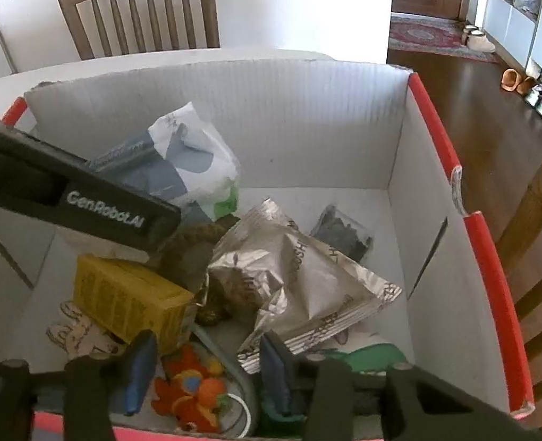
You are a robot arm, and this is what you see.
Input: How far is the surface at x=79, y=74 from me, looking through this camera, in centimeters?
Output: Roughly 47.6 centimeters
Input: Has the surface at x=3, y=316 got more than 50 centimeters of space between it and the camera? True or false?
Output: False
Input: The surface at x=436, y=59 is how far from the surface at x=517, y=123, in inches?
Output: Roughly 26.0 inches
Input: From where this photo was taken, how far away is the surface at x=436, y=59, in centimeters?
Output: Roughly 210.2 centimeters
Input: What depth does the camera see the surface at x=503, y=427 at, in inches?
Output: Roughly 2.3 inches
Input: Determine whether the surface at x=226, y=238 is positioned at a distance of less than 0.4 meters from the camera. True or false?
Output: True
